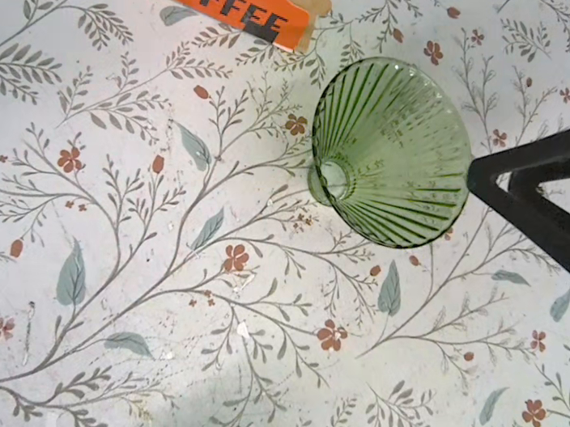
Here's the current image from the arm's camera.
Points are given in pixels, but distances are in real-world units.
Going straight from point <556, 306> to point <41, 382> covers 35.0cm.
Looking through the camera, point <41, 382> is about 28.1cm away.
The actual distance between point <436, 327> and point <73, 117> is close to 25.9cm.
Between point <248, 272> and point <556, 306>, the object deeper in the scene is point <556, 306>.
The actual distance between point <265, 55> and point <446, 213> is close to 14.9cm.
